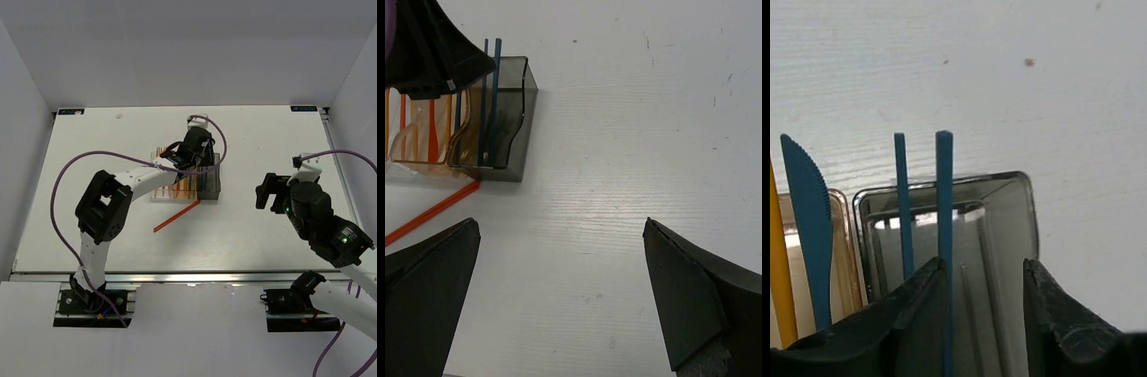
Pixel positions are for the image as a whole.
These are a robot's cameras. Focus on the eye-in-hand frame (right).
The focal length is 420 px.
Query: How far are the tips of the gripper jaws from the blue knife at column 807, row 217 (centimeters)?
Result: Roughly 7.7cm
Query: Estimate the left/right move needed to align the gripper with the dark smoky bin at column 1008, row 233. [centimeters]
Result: 1.0cm to the right
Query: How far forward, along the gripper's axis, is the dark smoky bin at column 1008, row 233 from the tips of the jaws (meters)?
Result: Roughly 0.077m
